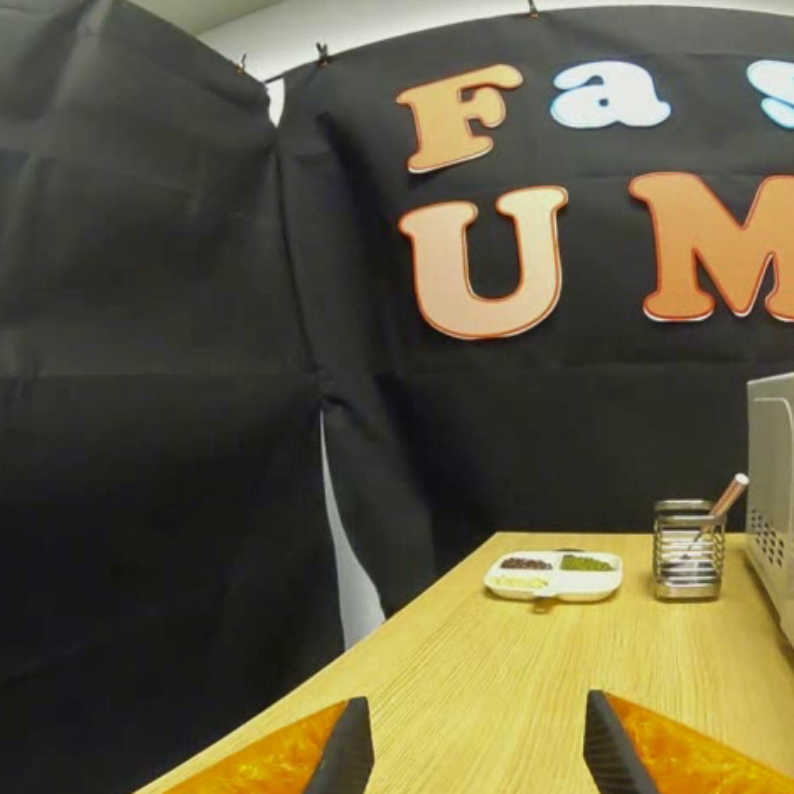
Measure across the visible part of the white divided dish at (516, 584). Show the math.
Physical span ≈ 16.8 cm
Edge pixels: (484, 575), (622, 575)
Span in the image = 622 - 484 = 138 px
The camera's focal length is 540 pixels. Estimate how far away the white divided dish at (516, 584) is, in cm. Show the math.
Depth = focal length * physical span / span in the image = 540 * 16.8 / 138 = 65.7 cm
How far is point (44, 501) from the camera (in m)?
0.501
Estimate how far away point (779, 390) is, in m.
0.440
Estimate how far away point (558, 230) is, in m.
0.859
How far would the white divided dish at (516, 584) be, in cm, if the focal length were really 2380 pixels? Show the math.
Depth = focal length * physical span / span in the image = 2380 * 16.8 / 138 = 289.7 cm
